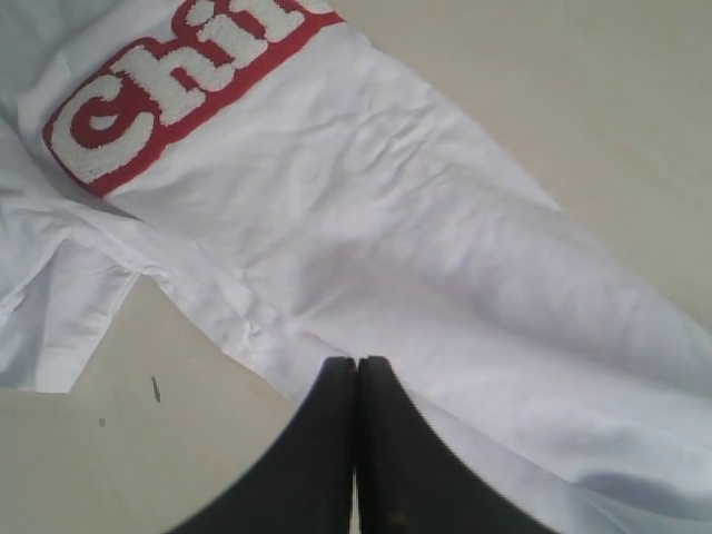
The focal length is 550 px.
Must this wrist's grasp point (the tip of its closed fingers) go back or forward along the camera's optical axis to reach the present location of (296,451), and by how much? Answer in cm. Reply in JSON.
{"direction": "back", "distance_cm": 4.1}

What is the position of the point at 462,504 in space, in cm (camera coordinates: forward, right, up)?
(6.6, 1.3, -3.1)

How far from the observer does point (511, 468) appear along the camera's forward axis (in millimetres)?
261

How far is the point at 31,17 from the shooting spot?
37.8cm

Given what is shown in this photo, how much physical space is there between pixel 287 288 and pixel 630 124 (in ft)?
0.697

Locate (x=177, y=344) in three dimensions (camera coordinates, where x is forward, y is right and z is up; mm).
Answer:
(309, -99, -55)

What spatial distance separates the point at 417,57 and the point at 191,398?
0.243 m

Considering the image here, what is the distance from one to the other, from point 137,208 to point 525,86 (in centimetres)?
23.8

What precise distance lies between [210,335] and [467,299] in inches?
5.61

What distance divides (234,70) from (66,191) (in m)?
0.122

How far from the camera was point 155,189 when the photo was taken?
0.320 metres

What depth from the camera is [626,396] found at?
260 mm

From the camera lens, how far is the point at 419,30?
0.352 metres

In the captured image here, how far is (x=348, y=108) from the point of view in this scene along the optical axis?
33.7 cm

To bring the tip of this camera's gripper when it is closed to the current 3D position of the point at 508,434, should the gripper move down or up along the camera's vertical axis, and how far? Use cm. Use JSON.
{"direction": "down", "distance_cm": 5.8}

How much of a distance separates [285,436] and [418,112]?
0.276 m

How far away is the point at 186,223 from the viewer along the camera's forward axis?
0.314 metres

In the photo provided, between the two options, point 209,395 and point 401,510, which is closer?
point 401,510

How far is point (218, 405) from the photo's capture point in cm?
29.5

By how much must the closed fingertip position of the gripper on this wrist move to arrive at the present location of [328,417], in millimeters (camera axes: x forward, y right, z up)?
(-31, -4, 4)

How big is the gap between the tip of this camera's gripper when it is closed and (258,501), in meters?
0.055

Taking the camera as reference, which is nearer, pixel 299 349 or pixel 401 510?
pixel 401 510

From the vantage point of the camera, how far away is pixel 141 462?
0.292 meters

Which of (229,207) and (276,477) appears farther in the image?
(229,207)

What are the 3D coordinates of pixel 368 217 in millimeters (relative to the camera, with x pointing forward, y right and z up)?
(307, 8, 17)
